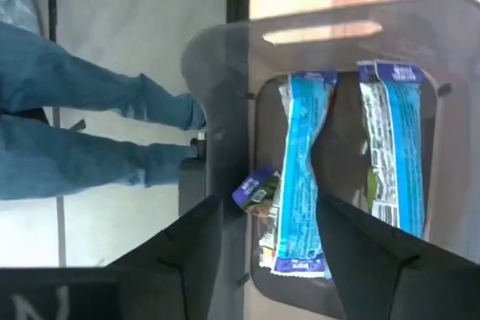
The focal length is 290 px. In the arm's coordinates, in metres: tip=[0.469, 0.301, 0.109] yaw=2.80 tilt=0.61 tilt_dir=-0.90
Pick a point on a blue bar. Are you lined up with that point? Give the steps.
Blue bar: at (303, 151)
Spot straight below the gripper: (339, 178)
Gap right in the picture ≈ -0.012 m
Gap up in the picture ≈ 0.018 m
Picture right, in the arm's axes = (cos(yaw), sin(yaw)) = (cos(2.80), sin(2.80)) = (-0.942, 0.335)
Picture up, in the arm's axes = (-sin(yaw), cos(yaw)) = (-0.335, -0.942)
Move = gap right · picture right + gap up · picture up = -0.012 · (-0.942, 0.335) + 0.018 · (-0.335, -0.942) = (0.005, -0.021) m
New position = tip + move = (0.469, 0.301) + (0.005, -0.021) = (0.474, 0.280) m
Distance to move = √(0.005² + (-0.021)²) = 0.022 m
Lined up (within 0.02 m)? 0.022 ≥ 0.02, so no
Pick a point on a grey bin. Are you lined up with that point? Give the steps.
Grey bin: at (463, 133)
Spot straight below the gripper: (339, 178)
Gap right in the picture ≈ 0.068 m
Gap up in the picture ≈ 0.029 m
Picture right, in the arm's axes = (cos(yaw), sin(yaw)) = (cos(2.80), sin(2.80)) = (-0.942, 0.335)
Picture up, in the arm's axes = (-sin(yaw), cos(yaw)) = (-0.335, -0.942)
Move = gap right · picture right + gap up · picture up = 0.068 · (-0.942, 0.335) + 0.029 · (-0.335, -0.942) = (-0.074, -0.005) m
New position = tip + move = (0.469, 0.301) + (-0.074, -0.005) = (0.395, 0.296) m
Distance to move = √((-0.074)² + (-0.005)²) = 0.074 m
Lined up (within 0.02 m)? 0.074 ≥ 0.02, so no
